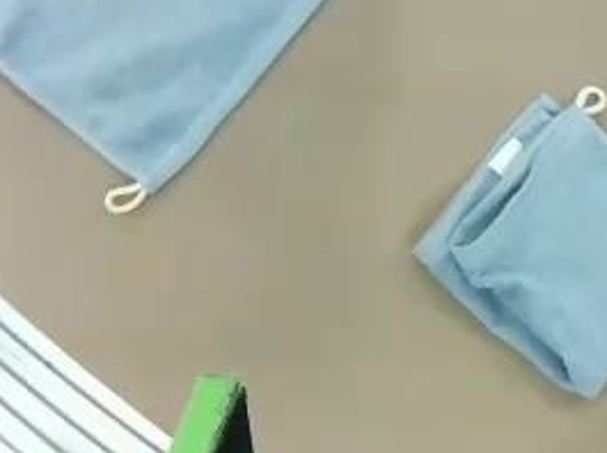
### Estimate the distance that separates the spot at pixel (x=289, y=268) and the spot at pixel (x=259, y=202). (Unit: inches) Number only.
2.2

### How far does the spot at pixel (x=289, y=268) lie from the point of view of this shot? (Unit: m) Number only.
0.629

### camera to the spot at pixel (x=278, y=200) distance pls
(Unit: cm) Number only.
63.9

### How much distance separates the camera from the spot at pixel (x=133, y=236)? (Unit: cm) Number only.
64.0

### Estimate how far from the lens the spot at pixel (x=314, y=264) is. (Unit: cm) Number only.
62.9

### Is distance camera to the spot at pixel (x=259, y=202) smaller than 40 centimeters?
No

